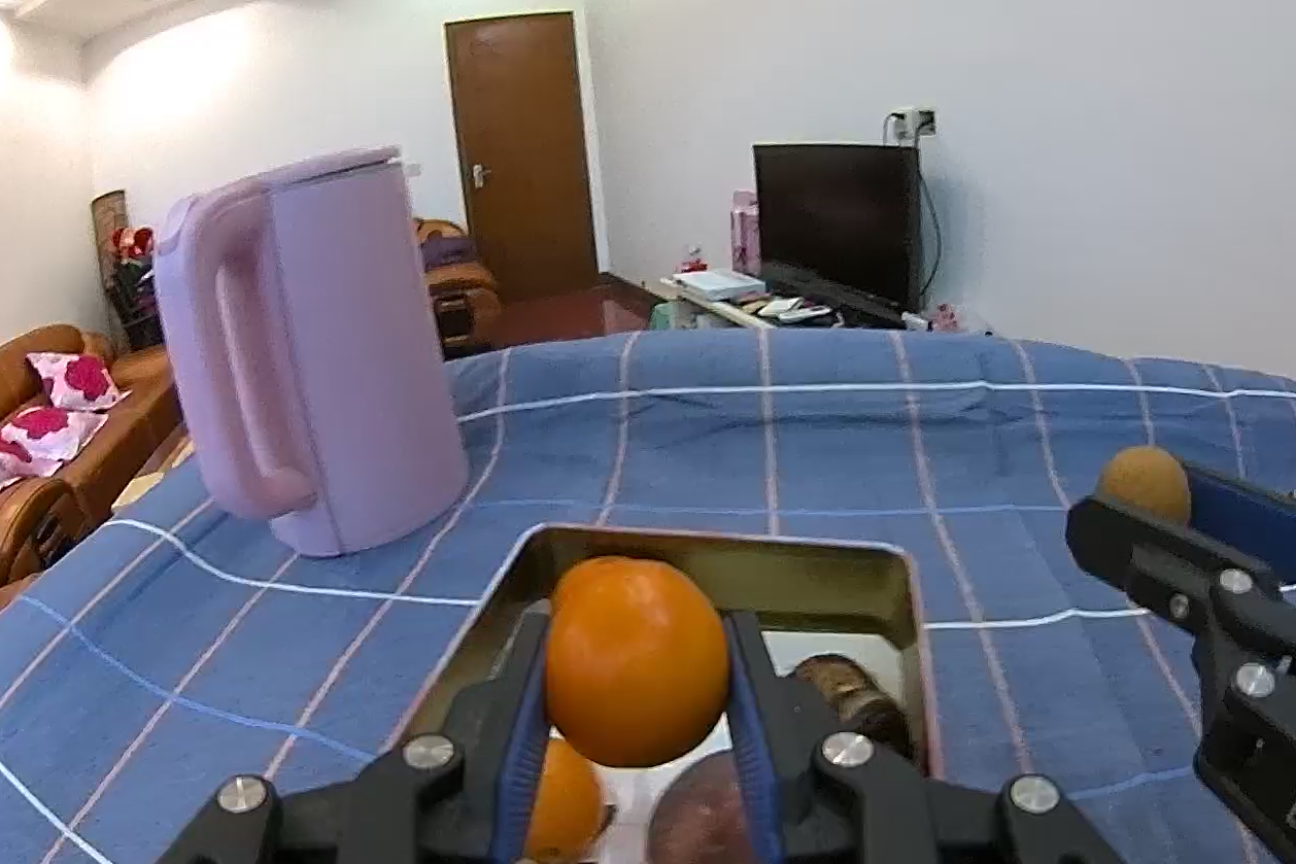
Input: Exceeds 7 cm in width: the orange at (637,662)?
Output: no
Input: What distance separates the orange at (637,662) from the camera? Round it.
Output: 0.10 m
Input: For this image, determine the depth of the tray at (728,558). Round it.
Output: 0.24 m
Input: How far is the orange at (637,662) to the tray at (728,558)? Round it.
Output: 0.14 m
